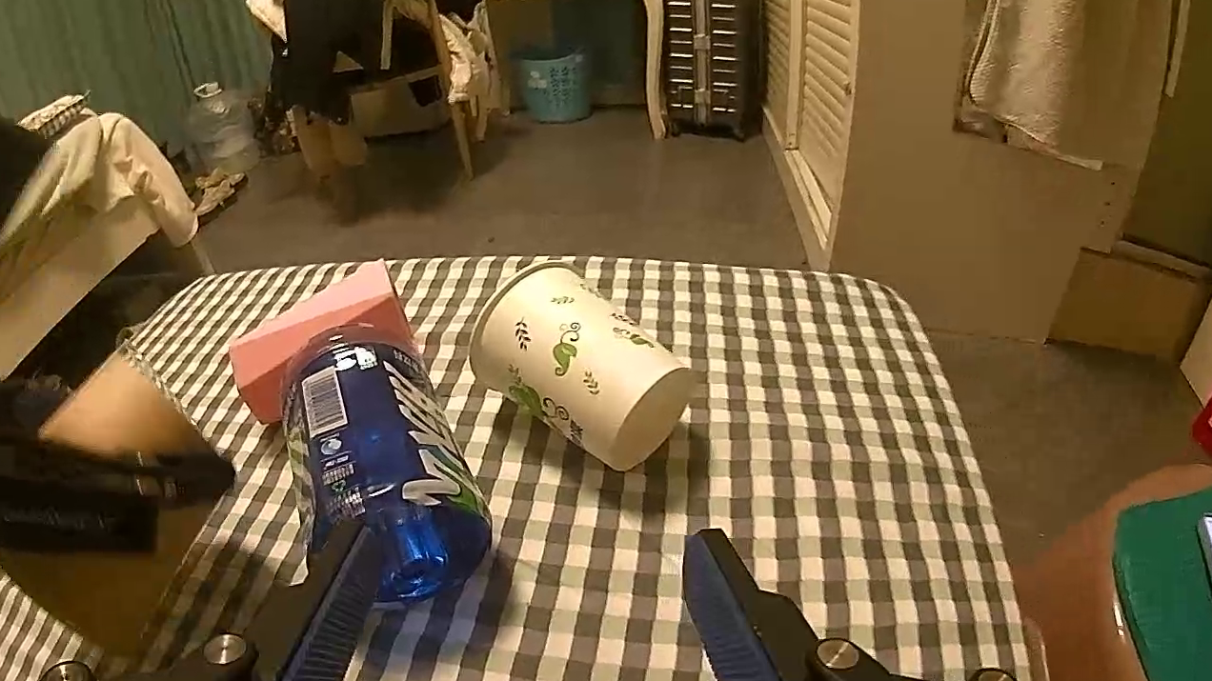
<question>Where, left or right, would the pink block at (259, 355) be in a top-bottom flipped copy of the picture?</question>
<answer>left</answer>
<question>Tracing a straight line with your finger from the pink block at (259, 355) toward the white printed paper cup at (551, 342), do you move left or right?</question>
<answer>right</answer>
